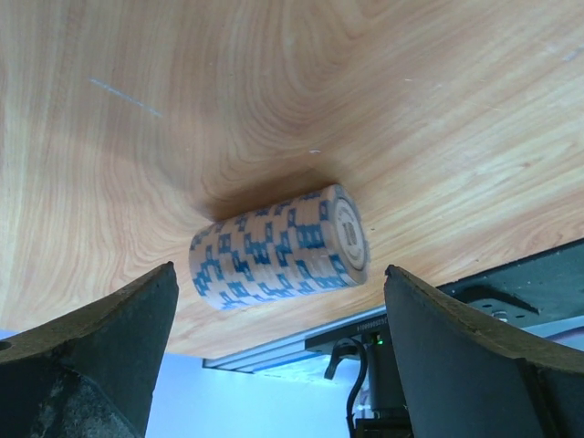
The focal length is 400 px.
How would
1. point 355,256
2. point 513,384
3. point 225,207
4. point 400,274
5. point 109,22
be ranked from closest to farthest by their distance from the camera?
point 513,384
point 109,22
point 400,274
point 355,256
point 225,207

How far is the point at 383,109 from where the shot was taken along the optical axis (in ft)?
0.407

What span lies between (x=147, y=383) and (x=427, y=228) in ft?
0.457

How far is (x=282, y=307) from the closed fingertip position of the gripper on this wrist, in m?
0.164

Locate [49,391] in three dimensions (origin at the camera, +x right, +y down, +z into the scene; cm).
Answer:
(-4.1, 2.9, 6.4)

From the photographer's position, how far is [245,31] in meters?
0.101

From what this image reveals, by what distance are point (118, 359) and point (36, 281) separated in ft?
0.715

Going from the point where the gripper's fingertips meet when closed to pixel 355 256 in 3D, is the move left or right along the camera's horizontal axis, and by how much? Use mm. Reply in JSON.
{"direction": "right", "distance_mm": 28}

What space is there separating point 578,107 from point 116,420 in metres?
0.156

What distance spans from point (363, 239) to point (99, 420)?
11.2 cm

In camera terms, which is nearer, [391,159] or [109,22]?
[109,22]

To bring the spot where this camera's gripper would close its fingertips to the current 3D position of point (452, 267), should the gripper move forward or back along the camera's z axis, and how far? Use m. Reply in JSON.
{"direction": "forward", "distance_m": 0.083}

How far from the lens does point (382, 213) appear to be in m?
0.180

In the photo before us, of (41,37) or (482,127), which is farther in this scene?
(482,127)

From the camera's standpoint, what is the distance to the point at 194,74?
113mm

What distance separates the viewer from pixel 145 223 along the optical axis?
0.190 metres

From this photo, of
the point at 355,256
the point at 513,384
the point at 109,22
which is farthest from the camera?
the point at 355,256

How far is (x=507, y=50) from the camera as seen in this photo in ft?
0.344

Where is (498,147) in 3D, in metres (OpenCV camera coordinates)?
(0.072, -0.025, 0.139)

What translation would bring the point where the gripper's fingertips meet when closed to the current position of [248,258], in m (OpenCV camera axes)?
(-0.013, -0.003, 0.008)

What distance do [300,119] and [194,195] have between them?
6.4 centimetres

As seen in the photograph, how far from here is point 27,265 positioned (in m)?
0.238

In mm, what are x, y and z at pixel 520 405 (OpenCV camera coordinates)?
(38, 31, 65)

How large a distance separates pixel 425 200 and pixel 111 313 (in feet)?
0.427

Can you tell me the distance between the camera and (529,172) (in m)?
0.152

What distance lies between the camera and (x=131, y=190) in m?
0.165

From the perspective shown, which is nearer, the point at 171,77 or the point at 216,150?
the point at 171,77
